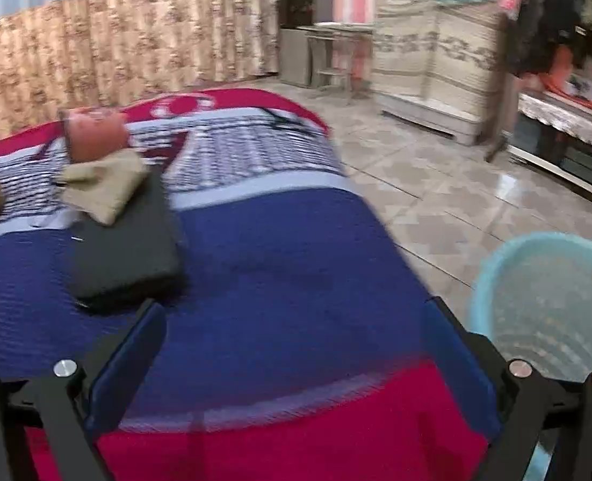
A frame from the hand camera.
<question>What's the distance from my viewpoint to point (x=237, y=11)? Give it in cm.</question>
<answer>approx. 220.9 cm</answer>
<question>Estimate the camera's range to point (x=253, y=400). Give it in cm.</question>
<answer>approx. 14.5 cm</answer>
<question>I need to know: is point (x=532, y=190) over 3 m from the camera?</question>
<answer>no</answer>
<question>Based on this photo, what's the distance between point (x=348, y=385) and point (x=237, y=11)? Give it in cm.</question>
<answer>approx. 286.9 cm</answer>
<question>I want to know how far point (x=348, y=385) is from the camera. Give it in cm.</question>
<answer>approx. 15.1 cm</answer>
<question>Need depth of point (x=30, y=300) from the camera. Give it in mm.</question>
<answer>approx. 179 mm</answer>
